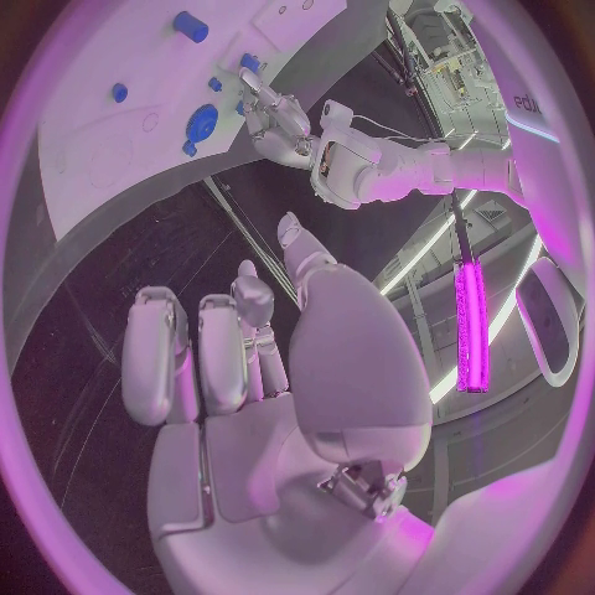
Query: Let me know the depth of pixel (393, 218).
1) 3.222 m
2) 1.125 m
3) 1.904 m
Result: 2
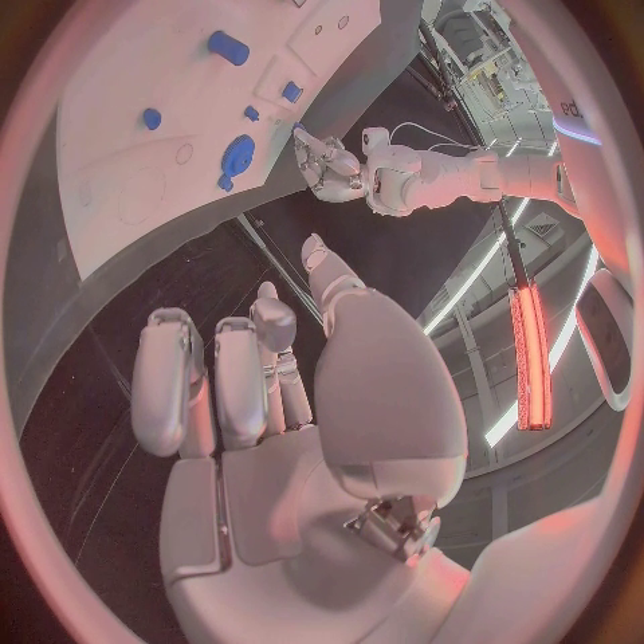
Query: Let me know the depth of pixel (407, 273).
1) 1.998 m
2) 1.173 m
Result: 2
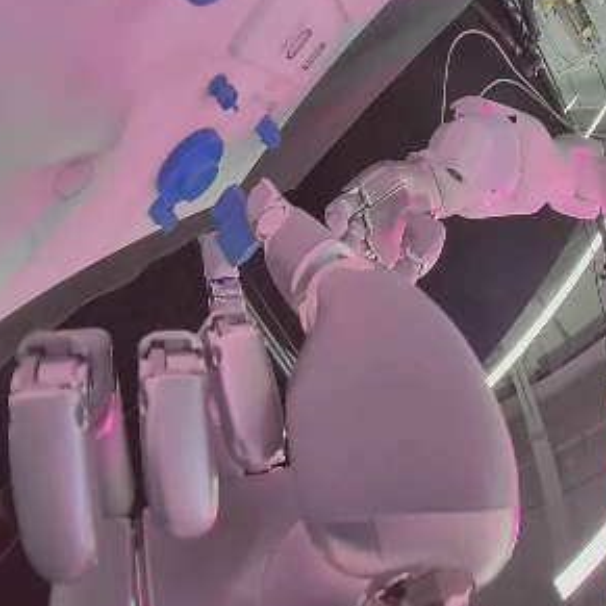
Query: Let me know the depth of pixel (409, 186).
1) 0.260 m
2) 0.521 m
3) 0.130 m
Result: 1
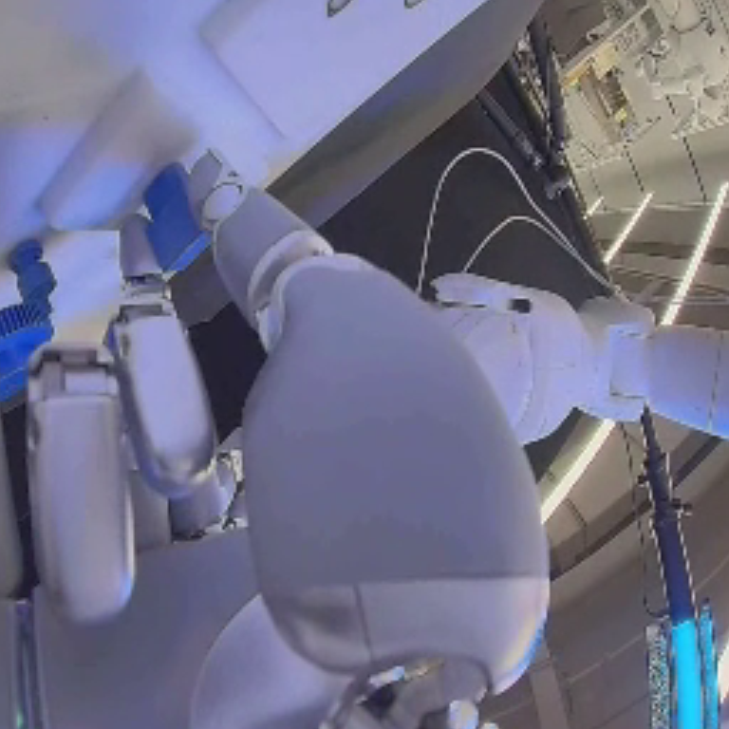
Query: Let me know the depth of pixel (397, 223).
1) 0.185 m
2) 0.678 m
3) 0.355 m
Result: 2
